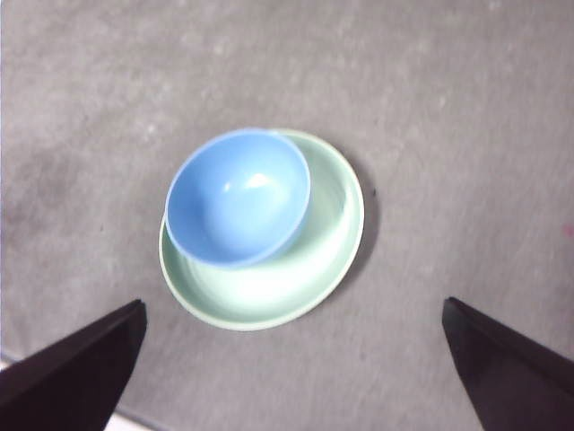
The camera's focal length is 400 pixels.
estimated 3D distance, the bowl at (x=238, y=197) to the spot at pixel (x=134, y=159) ... 158 mm.
distance from the plate at (x=332, y=241) to the spot at pixel (x=402, y=391) ... 136 mm.
point-to-point distance the spot at pixel (x=342, y=363)–the spot at pixel (x=128, y=389) ... 196 mm.
